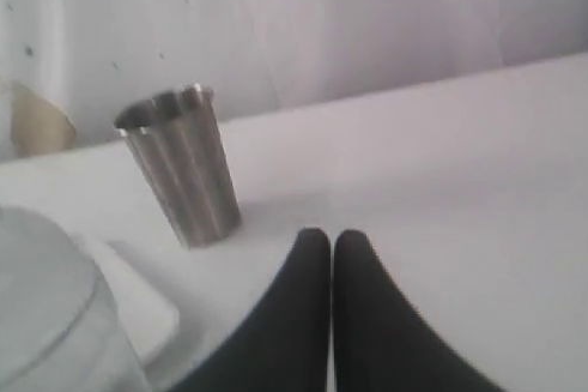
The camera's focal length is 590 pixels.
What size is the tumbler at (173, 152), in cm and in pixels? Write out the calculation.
Physical span ≈ 15.6 cm
Endpoints: (160, 93), (194, 246)
Apparent span = √((194 − 160)² + (246 − 93)²) = 157 px
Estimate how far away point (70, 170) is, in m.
0.854
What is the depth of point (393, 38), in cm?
83.4
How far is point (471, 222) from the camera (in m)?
0.488
